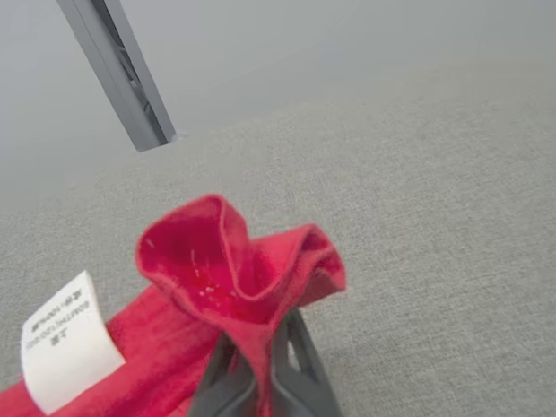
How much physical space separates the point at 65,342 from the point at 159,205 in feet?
0.62

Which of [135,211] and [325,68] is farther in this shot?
[325,68]

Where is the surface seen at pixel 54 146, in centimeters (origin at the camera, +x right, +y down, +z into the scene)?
(-33.1, -9.1, 65.9)

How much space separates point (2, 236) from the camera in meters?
0.31

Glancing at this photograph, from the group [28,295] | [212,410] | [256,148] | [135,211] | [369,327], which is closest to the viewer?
[212,410]

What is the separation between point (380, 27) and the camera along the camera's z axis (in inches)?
25.24

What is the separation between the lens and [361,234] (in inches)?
8.72

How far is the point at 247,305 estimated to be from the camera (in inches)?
3.41

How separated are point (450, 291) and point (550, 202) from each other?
0.245 ft

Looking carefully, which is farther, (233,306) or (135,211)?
(135,211)

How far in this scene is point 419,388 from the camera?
0.15 metres

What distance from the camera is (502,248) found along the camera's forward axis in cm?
19.7

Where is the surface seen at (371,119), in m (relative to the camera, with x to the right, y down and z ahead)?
(0.064, -0.060, 0.321)

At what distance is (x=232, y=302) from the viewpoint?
0.288 feet

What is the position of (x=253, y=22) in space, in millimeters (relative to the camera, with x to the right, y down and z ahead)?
(-33, -238, 616)

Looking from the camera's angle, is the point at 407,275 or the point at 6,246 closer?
the point at 407,275

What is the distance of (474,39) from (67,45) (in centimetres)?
55.0

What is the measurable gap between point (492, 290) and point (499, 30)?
23.63 inches

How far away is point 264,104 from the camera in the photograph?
677mm

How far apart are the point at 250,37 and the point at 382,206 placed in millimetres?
459

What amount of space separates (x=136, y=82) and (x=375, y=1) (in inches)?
13.18

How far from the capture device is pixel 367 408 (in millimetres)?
150

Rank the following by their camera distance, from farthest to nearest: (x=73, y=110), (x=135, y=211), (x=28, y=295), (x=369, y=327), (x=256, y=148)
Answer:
1. (x=73, y=110)
2. (x=256, y=148)
3. (x=135, y=211)
4. (x=28, y=295)
5. (x=369, y=327)
